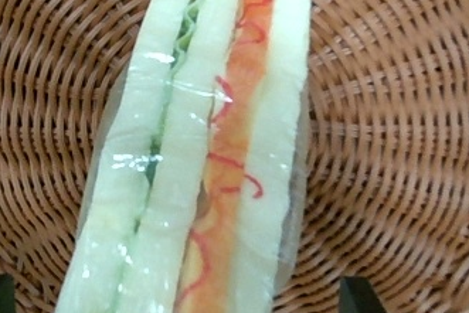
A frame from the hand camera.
The lateral move that lines the hand up with the basket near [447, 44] is 10cm right.
Straight-line range from the fingertips to the sandwich: 4cm.
Depth-wise, along the approach, the basket lies in front of the fingers by 5cm.
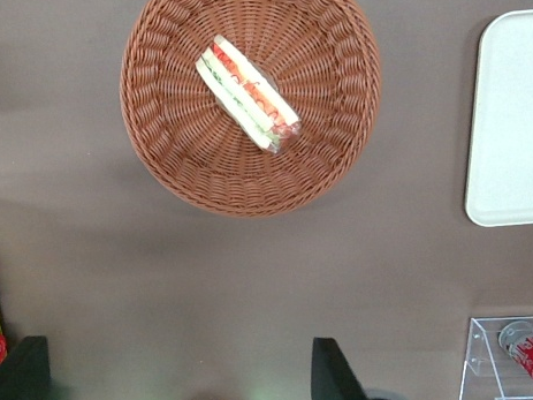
The lateral move that lines the hand up with the sandwich is 5cm right.
Straight-line range from the fingertips to the reddish-brown woven basket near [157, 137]: 41cm.
Depth-wise, along the approach, the sandwich lies in front of the fingers by 32cm.
